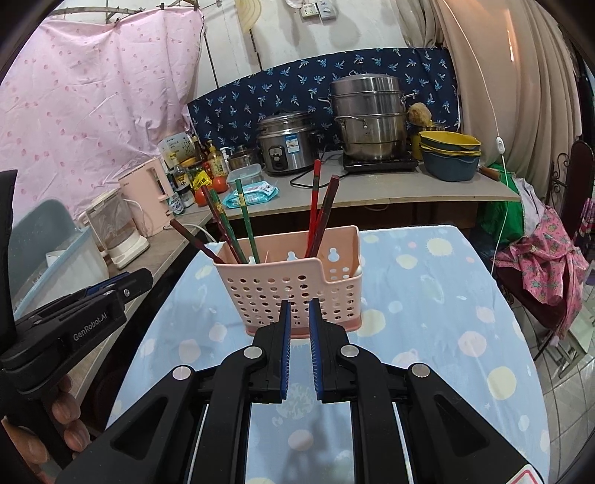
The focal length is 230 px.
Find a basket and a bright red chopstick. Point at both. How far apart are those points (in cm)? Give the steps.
Basket: pixel (257, 288), depth ≈ 28.7 cm
Bright red chopstick: pixel (311, 236), depth ≈ 29.7 cm
Difference across the image ≈ 9.5 cm
Depth difference = 29.7 − 28.7 = 1.0 cm
Straight-line distance = √(difference across the image² + depth difference²) = √(9.5² + 1.0²) = 9.6 cm
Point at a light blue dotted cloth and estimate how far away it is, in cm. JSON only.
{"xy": [432, 306], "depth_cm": 32.1}
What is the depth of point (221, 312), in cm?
39.8
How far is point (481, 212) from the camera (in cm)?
68.4
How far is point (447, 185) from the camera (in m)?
0.61
